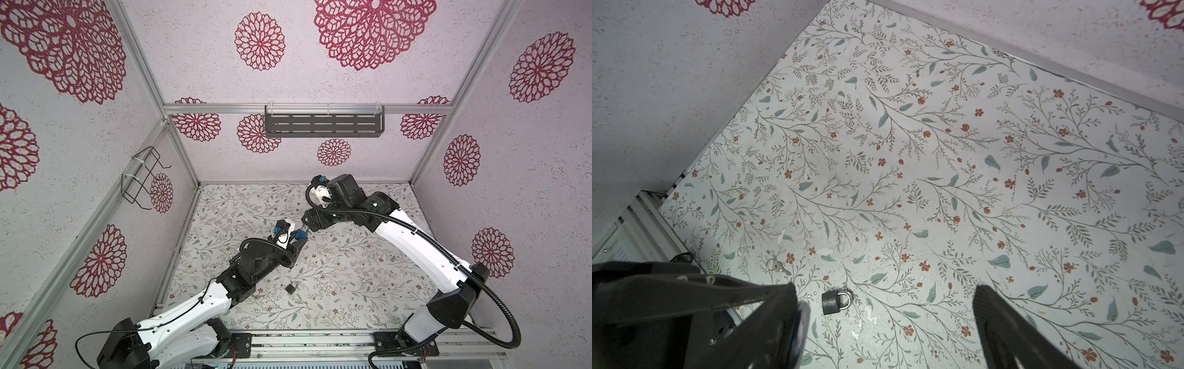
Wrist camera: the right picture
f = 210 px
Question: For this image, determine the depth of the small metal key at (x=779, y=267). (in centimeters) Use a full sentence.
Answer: The depth of the small metal key at (x=779, y=267) is 39.8 cm.

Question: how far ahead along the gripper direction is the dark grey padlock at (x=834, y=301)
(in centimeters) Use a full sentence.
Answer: For the fingertips to be even with the dark grey padlock at (x=834, y=301), the arm must advance 16.6 cm.

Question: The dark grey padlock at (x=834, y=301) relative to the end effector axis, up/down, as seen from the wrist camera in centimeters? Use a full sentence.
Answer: From the hand camera's perspective, the dark grey padlock at (x=834, y=301) is offset from the gripper centerline by 24.6 cm down.

